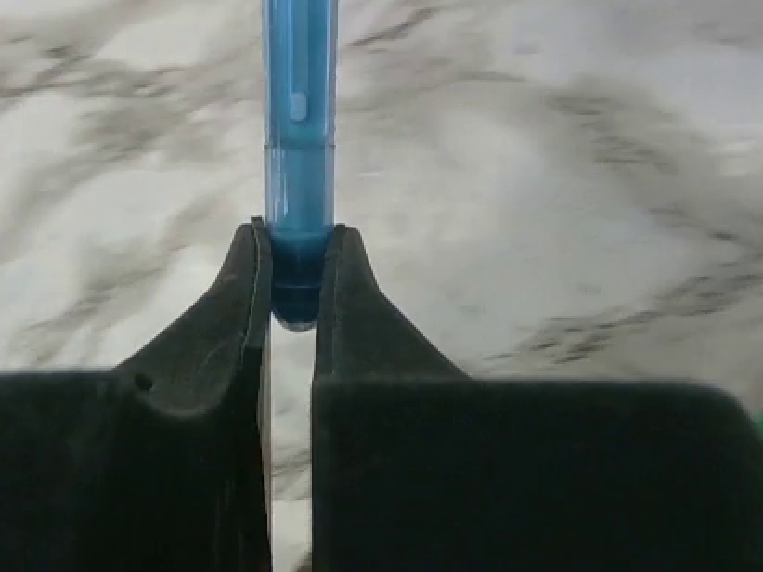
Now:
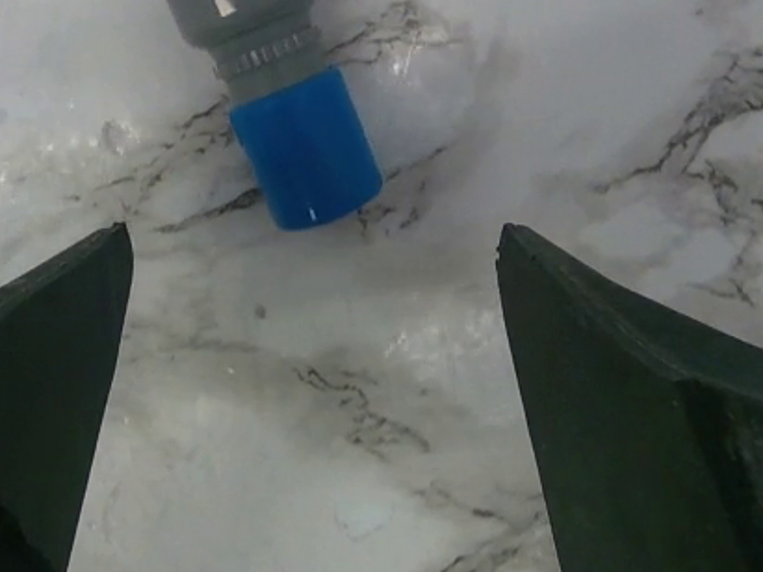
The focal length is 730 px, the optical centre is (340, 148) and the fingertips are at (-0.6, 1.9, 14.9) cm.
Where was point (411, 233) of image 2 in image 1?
out of view
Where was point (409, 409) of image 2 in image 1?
[651, 133]
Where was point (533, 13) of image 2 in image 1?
out of view
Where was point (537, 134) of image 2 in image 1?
out of view
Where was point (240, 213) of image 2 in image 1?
out of view
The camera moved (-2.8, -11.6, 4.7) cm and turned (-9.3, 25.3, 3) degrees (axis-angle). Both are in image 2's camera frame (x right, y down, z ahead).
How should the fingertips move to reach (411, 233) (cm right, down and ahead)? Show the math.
Match in image 1: out of view, so can't triangulate
Depth by eye ~ 18.9 cm
Right of the camera = (x - centre x) * depth / focal length = (411 - 340) * 18.9 / 730 = 1.8 cm
Down from the camera = (y - centre y) * depth / focal length = (233 - 148) * 18.9 / 730 = 2.2 cm
From the fingertips = (right, down, depth) - fingertips = (1.8, 2.2, 18.9) - (-0.6, 1.9, 14.9) = (2.4, 0.3, 4.0) cm
Between the fingers? no
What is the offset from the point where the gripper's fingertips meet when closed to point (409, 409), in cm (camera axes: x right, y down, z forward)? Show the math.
Match in image 1: (651, 133)
Lens distortion: small
Corrected for the turn = (651, 133) rotated by (9.3, -25.3, -3) degrees = (309, 10)
Parallax in y = 10 - 409 = -399 px
Pixels from centre = 10 - 148 = -138 px
Depth = (focal length * move down - pixels from centre * move ahead) / parallax = (730 * (-11.6) - (-138) * 4.7) / (-399) = (-8468 - (-648.6)) / (-399) = -7819.4 / (-399) = 19.6 cm
Right of the camera = (x - centre x) * depth / focal length = (409 - 340) * 19.6 / 730 = 1.9 cm
Down from the camera = (y - centre y) * depth / focal length = (409 - 148) * 19.6 / 730 = 7.0 cm
From the fingertips = (right, down, depth) - fingertips = (1.9, 7.0, 19.6) - (-0.6, 1.9, 14.9) = (2.5, 5.1, 4.7) cm
Between the fingers? no
